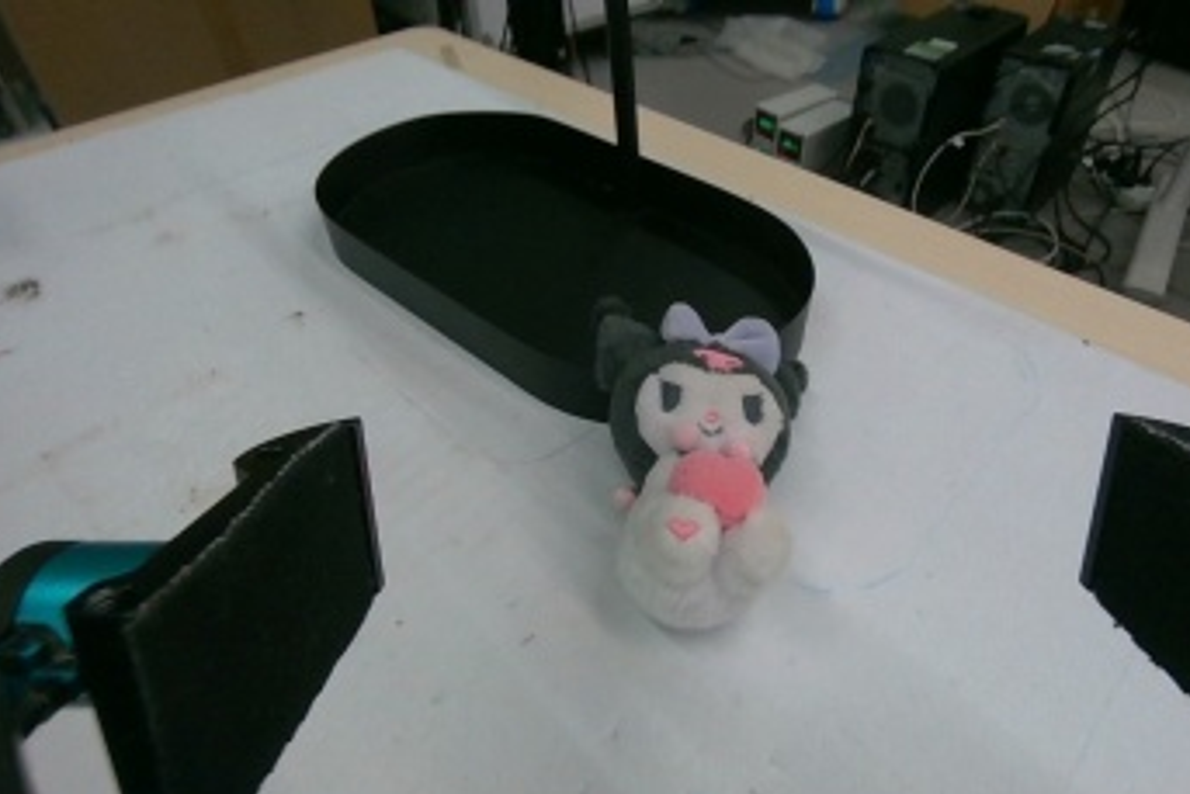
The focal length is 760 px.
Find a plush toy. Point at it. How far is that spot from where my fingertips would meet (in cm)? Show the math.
Where the fingertips would meet: pixel (708, 459), depth ≈ 11.2 cm
Plush toy: pixel (699, 455), depth ≈ 23.4 cm
Ahead = object depth - fingertip depth = 23.4 - 11.2 = 12.2 cm
Right of the fingertips ≈ 0.7 cm
Down from the fingertips ≈ 0.6 cm
Straight-line distance = sqrt(ahead^2 + right^2 + down^2) = sqrt(12.2^2 + 0.7^2 + 0.6^2) = 12.2 cm
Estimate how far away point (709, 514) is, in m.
0.219
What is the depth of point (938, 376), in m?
0.338
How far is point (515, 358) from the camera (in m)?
0.323
